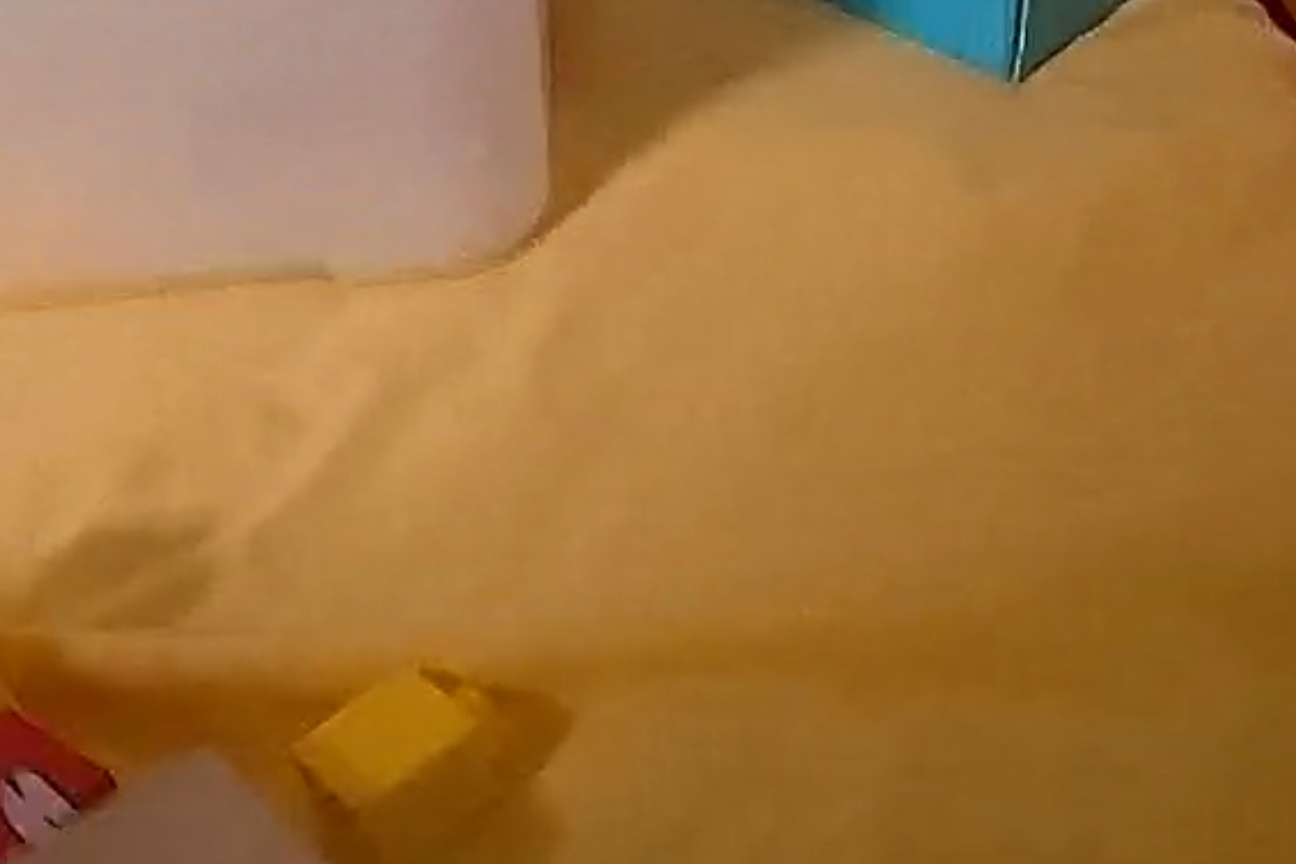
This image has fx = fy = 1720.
How wide must the gripper open to fit around the small yellow brick, in millimetres? Tell me briefly.
Answer: 22 millimetres wide.
